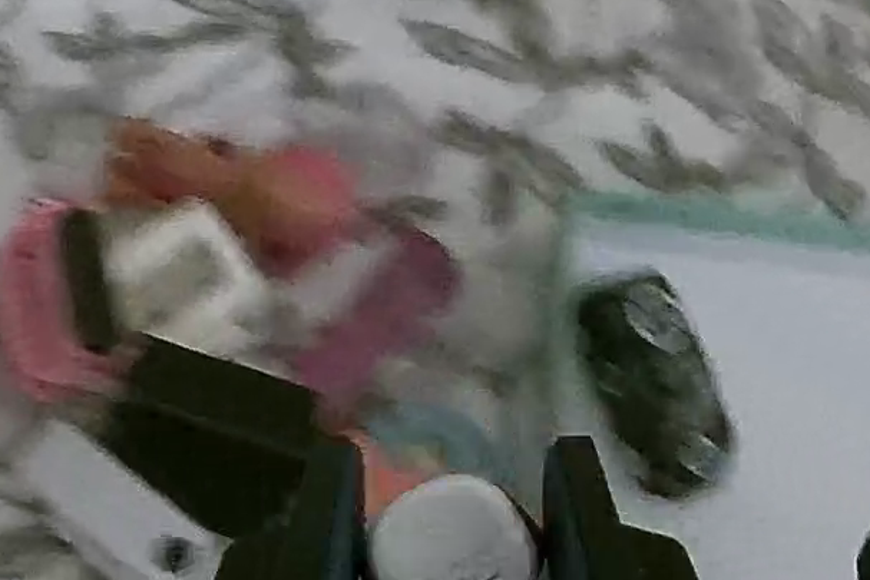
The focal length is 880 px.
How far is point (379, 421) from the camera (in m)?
0.258
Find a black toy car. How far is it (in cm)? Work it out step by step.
Pixel: (649, 368)
Edge pixels: (612, 279), (699, 490)
Apparent size = √((699 − 612)² + (490 − 279)²) = 228 px
Physical size ≈ 6.9 cm
Depth = focal length × physical size / apparent size = 880 × 6.9 / 228 = 26.6 cm
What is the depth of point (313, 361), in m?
0.255
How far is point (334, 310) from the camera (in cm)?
27.2
